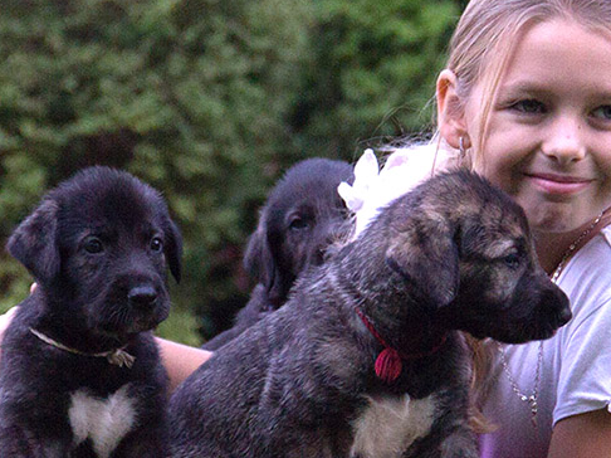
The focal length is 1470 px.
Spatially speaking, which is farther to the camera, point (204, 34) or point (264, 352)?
point (204, 34)

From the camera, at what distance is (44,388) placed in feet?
12.8

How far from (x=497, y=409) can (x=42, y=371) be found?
126cm

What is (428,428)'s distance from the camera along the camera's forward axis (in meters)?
3.58

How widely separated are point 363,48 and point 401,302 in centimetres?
565

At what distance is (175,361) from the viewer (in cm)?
493

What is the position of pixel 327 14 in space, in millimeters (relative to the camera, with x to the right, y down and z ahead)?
(134, -1312, 8993)

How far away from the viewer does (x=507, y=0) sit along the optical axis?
4.05 meters

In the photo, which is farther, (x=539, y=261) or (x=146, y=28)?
(x=146, y=28)

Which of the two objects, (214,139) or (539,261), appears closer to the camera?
(539,261)

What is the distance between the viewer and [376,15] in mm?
8843

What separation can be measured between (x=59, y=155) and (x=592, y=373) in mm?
5221

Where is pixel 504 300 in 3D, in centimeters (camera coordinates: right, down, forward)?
(48, 17, 353)

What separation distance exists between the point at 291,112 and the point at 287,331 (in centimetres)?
572

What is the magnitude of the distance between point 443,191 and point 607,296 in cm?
52

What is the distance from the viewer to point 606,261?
3878mm

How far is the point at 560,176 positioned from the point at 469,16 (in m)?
0.63

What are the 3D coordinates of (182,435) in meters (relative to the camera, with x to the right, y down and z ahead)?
(-0.34, 0.57, 4.05)

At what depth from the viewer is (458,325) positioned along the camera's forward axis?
3.60 m

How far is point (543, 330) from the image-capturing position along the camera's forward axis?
3509mm

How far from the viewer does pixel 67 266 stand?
4019 millimetres
